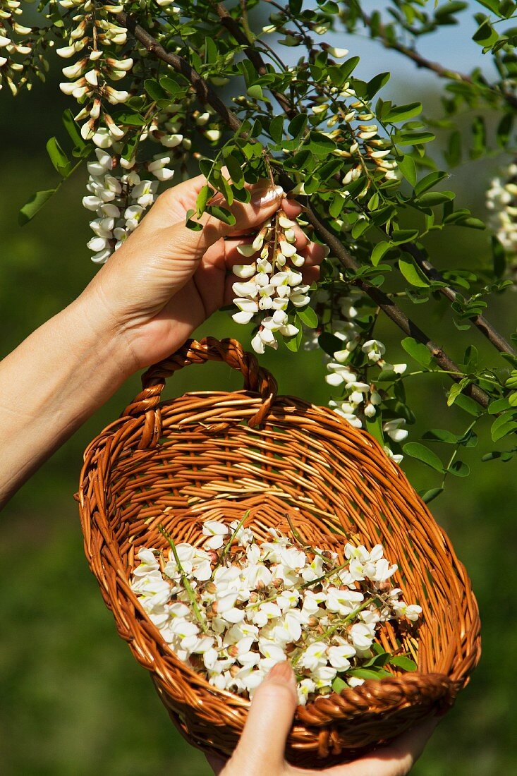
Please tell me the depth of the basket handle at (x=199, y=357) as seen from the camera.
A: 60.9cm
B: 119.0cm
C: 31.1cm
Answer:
A: 60.9cm
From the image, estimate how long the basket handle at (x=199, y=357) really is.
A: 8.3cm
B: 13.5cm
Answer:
A: 8.3cm
